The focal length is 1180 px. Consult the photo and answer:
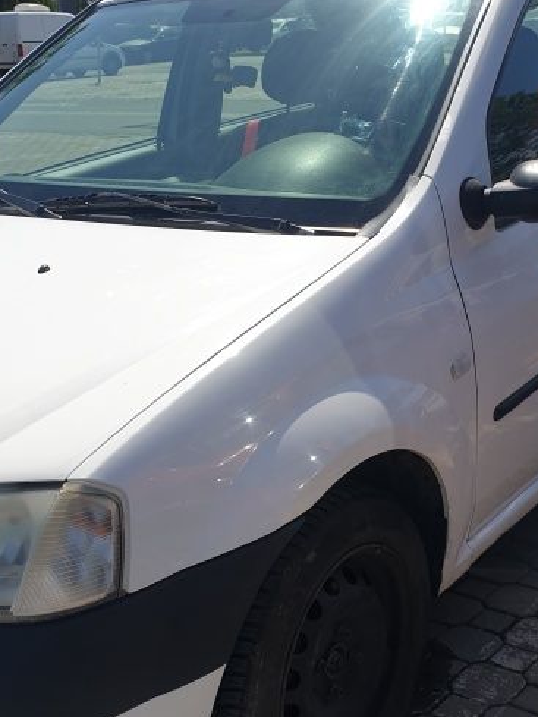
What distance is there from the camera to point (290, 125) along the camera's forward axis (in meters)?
3.04

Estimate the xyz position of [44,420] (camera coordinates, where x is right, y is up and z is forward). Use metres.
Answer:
(-0.39, -0.11, 2.07)

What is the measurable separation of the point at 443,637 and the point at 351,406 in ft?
4.37

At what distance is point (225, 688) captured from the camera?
2.20m

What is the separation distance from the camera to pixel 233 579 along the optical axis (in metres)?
2.11

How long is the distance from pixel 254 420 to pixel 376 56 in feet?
4.31

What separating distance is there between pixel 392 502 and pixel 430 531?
29 centimetres

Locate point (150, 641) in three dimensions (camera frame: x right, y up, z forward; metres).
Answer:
(-0.20, -0.48, 2.01)

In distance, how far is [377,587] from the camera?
103 inches

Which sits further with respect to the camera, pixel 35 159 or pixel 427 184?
pixel 35 159

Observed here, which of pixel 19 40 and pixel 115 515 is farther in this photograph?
pixel 19 40

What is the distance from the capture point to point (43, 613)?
1.95 metres

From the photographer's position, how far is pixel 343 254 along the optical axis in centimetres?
252

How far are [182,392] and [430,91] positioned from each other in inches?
47.5

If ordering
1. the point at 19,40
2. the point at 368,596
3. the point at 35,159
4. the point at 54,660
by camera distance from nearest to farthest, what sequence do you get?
1. the point at 54,660
2. the point at 368,596
3. the point at 35,159
4. the point at 19,40

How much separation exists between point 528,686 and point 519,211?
130cm

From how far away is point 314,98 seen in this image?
308 centimetres

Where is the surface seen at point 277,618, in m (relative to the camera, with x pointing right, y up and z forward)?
(0.02, -0.49, 2.22)

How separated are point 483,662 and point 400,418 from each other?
1.13 m

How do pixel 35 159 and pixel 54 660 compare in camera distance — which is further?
pixel 35 159

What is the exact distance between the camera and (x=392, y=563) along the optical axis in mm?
2577

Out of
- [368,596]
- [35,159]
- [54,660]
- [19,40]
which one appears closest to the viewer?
[54,660]

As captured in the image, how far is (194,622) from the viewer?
81.2 inches
